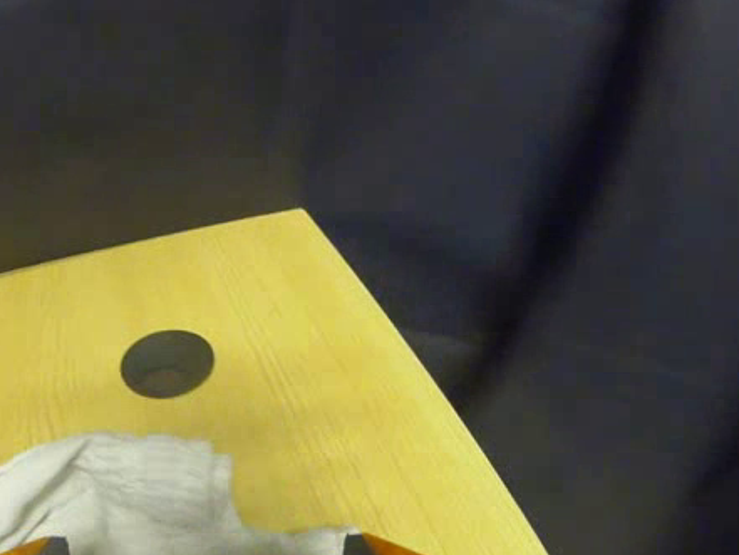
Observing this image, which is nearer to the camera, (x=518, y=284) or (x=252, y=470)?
(x=252, y=470)

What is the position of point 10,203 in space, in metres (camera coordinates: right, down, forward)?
(-0.228, -0.060, 0.290)

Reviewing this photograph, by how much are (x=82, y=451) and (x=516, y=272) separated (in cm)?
38.3

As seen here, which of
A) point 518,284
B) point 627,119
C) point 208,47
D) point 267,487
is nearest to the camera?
point 267,487

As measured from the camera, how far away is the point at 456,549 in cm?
21.0

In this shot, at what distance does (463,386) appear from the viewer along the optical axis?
52.1 cm

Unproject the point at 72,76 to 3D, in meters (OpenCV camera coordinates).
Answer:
(-0.155, -0.133, 0.248)

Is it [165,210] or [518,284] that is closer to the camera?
[165,210]

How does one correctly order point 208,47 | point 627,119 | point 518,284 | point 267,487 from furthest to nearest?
point 518,284
point 627,119
point 208,47
point 267,487

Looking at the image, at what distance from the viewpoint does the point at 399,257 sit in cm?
45.8

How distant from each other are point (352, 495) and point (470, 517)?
0.187ft

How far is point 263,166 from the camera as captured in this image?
1.237 ft

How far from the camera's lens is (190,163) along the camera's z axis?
1.125 feet

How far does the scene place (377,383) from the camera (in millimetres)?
287

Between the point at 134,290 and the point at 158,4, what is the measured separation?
210 millimetres

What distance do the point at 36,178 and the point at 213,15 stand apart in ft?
0.53

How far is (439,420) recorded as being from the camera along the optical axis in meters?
0.27

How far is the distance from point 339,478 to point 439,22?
32.5cm

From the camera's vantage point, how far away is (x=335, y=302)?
0.34 meters

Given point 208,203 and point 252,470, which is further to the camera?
point 208,203

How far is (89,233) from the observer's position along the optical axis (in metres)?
0.34

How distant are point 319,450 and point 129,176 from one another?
0.23 m

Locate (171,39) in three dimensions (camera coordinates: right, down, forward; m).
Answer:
(-0.101, -0.157, 0.264)
